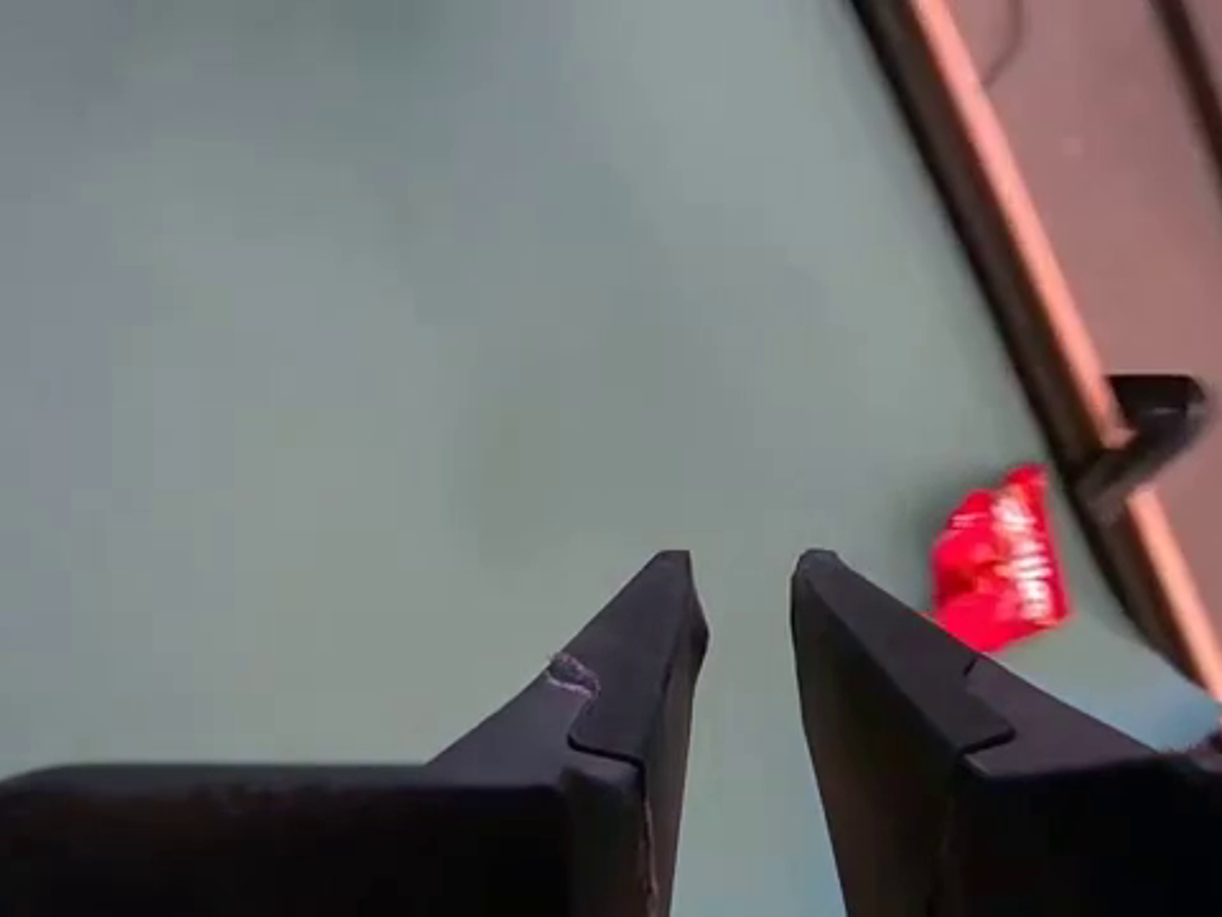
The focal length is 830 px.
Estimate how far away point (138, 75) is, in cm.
28.0
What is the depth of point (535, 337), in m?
0.32
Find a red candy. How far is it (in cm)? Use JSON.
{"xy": [996, 571], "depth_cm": 36.3}
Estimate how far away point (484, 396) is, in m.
0.32
